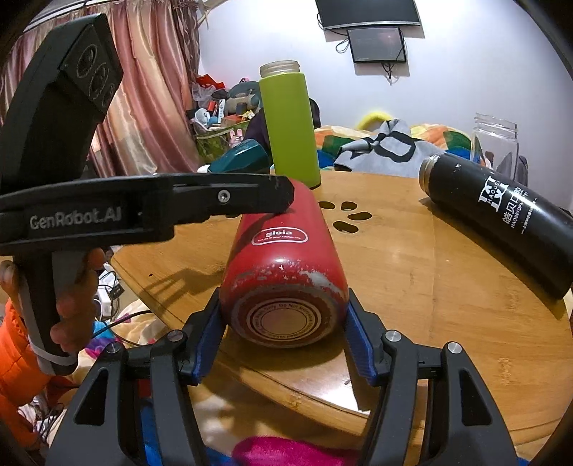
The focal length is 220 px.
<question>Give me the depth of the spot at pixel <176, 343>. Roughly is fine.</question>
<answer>7 cm</answer>
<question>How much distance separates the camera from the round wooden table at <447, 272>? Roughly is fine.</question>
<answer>13 cm</answer>
